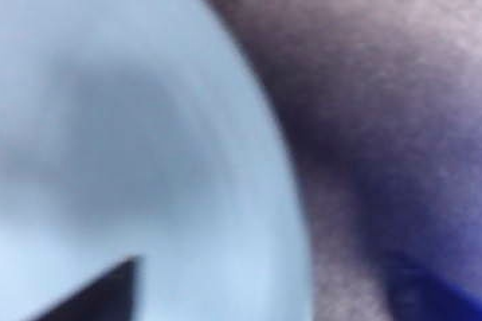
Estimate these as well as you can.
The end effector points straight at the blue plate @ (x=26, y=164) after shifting 6.6 cm to the left and 0.9 cm up.
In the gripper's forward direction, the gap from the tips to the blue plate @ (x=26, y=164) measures 4.3 cm.
